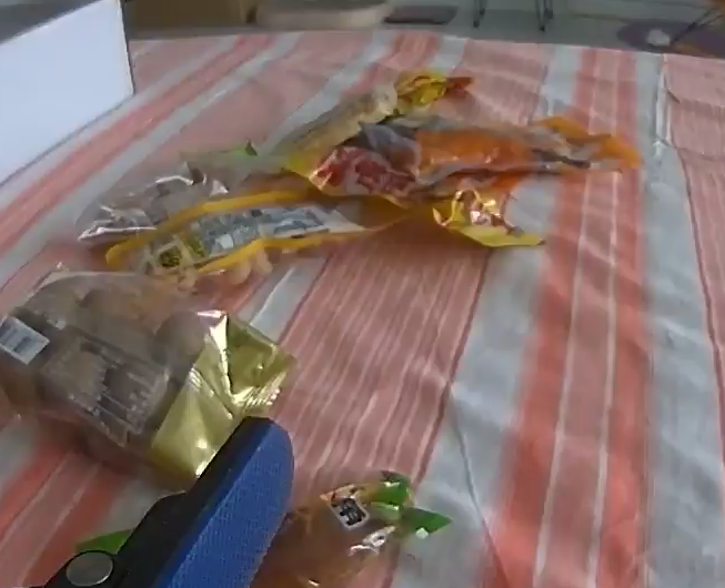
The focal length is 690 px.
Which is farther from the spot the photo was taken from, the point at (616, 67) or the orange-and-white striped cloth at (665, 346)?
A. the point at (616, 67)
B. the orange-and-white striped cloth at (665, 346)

A

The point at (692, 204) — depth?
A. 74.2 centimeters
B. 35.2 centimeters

B

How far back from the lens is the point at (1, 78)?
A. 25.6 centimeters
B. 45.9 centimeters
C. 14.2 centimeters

B

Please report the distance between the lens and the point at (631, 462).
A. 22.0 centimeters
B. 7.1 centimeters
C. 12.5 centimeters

A

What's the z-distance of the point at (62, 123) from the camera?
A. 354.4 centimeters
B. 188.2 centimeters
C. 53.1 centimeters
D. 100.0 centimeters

C

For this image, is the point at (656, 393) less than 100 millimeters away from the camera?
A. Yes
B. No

B

